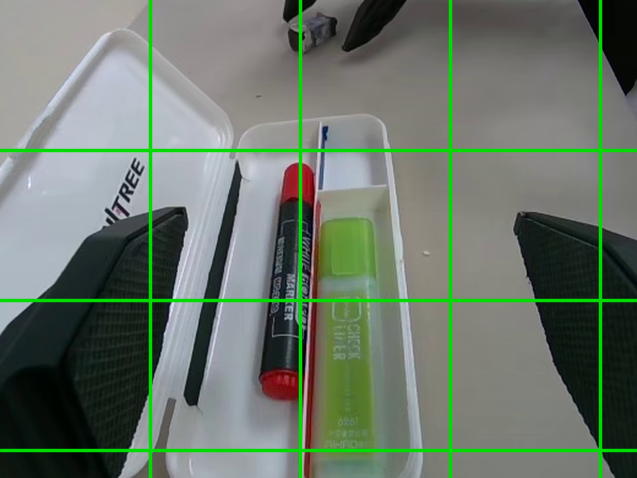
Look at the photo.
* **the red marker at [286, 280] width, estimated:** 18 mm
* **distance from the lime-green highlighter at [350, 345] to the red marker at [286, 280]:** 43 mm
